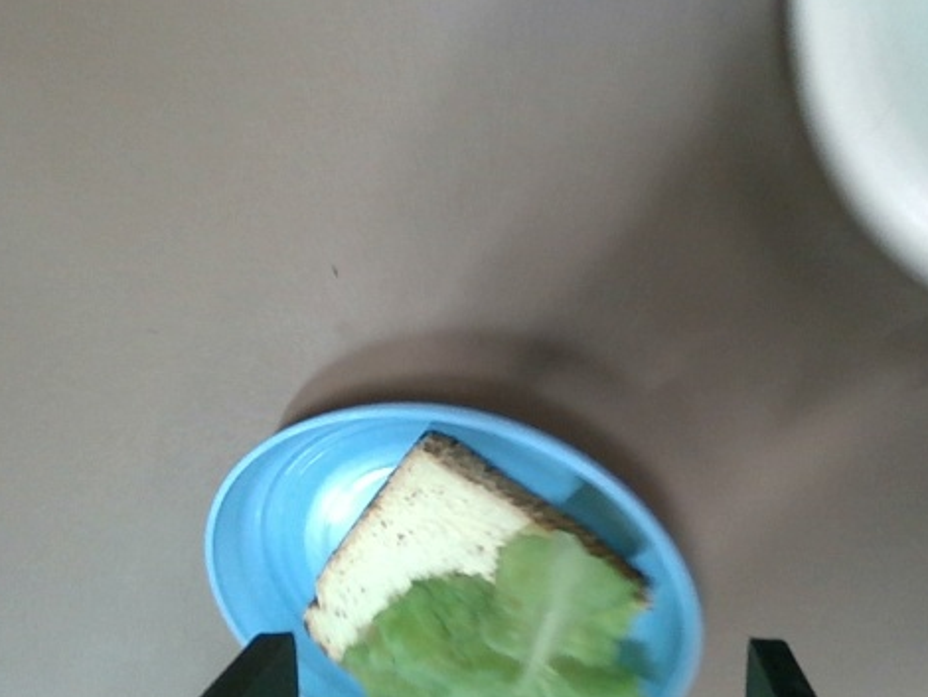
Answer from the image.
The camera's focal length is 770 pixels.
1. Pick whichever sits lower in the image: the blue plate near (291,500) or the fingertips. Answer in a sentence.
The fingertips are lower in the image.
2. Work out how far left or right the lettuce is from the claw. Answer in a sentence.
It's 18 mm to the left.
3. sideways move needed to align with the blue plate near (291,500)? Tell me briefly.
105 mm to the left or so.
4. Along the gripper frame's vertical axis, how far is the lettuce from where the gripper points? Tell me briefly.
Just 74 mm down.
